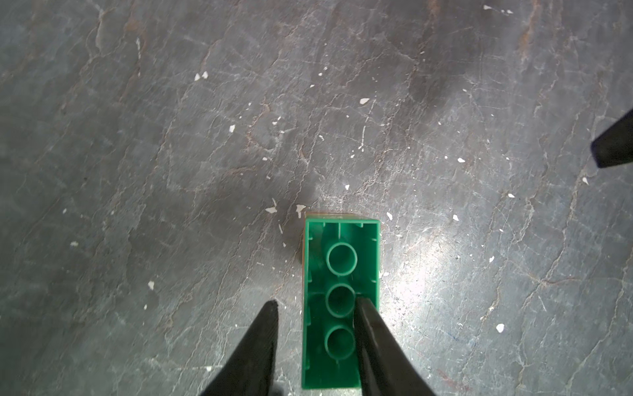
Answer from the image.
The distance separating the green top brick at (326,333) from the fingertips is 0.3 in.
